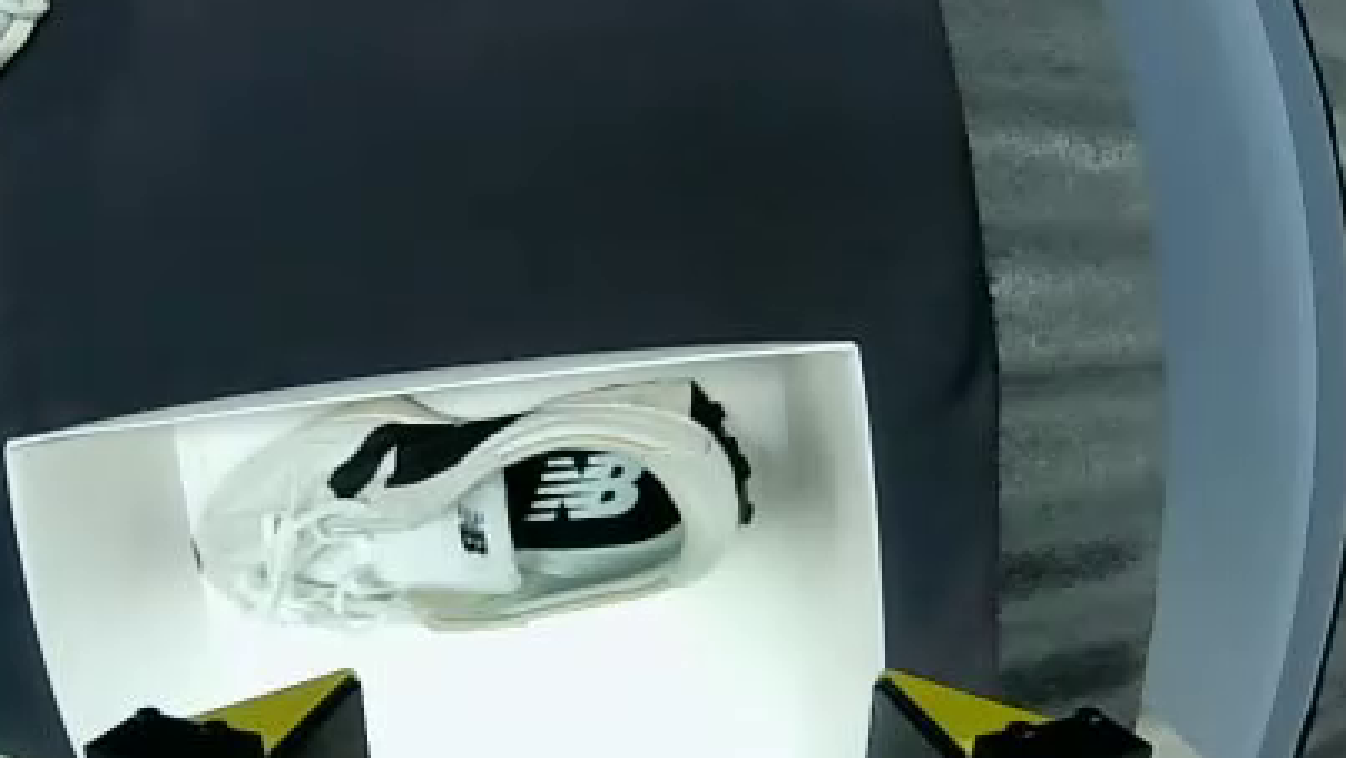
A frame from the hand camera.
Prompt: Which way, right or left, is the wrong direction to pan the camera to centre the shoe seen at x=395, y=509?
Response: Right

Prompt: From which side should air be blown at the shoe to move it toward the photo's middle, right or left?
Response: Left

